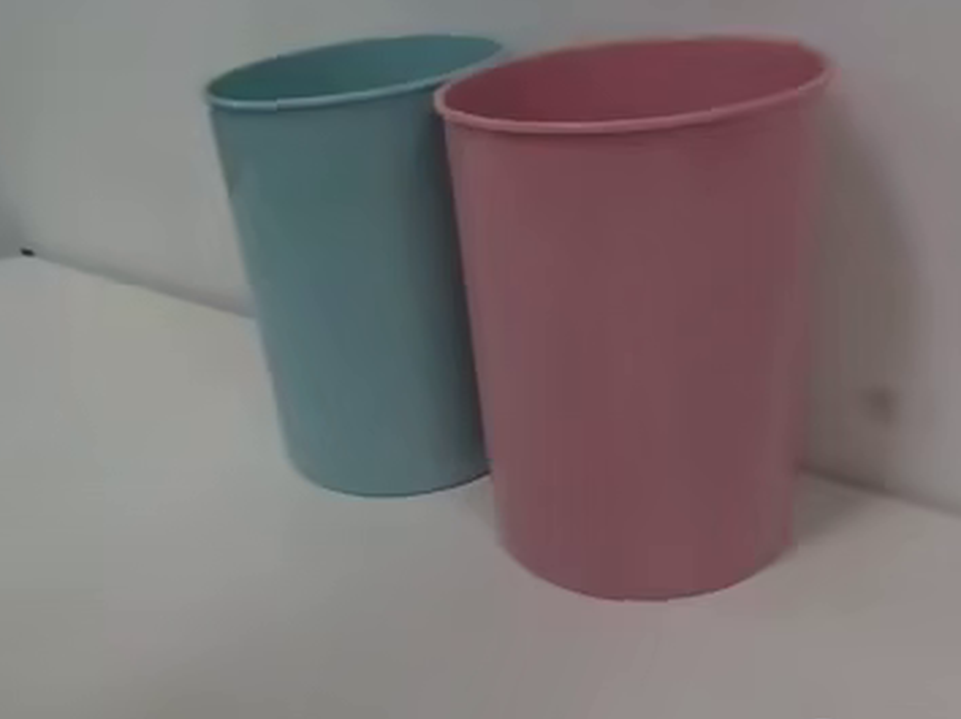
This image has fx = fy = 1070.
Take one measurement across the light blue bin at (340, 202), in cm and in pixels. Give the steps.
Physical size ~ 26.5 cm
Edges: (352, 42), (352, 492)
Apparent size = 492 - 42 = 450 px
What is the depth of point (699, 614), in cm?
49.0
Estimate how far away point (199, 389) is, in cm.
77.1
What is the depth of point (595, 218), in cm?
41.3
